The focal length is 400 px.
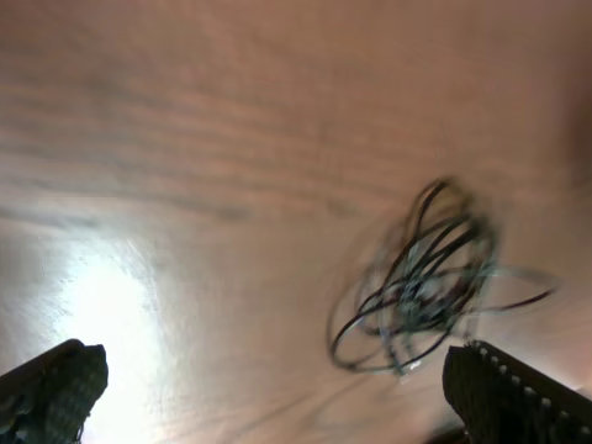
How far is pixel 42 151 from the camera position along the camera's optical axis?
0.583 feet

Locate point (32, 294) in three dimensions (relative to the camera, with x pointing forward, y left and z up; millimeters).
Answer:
(202, 138, -38)

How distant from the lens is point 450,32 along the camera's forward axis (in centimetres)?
27.9

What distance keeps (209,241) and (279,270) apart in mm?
63

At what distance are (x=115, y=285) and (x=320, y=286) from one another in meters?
0.154

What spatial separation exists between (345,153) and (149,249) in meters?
0.141

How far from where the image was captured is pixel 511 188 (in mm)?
404

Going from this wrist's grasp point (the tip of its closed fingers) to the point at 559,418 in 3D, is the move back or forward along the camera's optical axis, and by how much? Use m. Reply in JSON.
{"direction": "back", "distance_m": 0.028}

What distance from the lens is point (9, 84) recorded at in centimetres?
16.1

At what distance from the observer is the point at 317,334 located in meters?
0.342

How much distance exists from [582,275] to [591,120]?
293 mm

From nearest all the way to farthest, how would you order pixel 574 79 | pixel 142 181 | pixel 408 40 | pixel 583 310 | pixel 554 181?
pixel 142 181, pixel 408 40, pixel 574 79, pixel 554 181, pixel 583 310

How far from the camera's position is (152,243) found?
0.226m

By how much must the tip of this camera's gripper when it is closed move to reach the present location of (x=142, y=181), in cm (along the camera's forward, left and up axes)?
(11.3, 7.6, 5.5)

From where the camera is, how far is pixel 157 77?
7.53 inches

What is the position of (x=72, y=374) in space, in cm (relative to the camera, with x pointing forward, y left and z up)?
(8.6, 5.0, -3.4)

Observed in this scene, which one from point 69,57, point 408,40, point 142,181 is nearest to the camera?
point 69,57

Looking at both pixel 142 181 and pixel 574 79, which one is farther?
pixel 574 79

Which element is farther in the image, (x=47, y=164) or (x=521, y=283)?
(x=521, y=283)

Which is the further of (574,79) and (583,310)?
(583,310)

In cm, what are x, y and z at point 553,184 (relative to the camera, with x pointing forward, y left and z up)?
(44.8, -28.1, 4.1)

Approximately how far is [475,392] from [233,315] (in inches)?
8.25

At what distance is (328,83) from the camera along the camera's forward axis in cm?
24.4

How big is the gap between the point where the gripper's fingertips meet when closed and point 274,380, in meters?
0.263

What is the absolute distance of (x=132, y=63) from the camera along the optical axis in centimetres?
18.3

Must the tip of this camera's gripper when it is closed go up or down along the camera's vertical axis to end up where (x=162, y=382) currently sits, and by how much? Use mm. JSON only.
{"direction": "down", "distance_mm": 78}
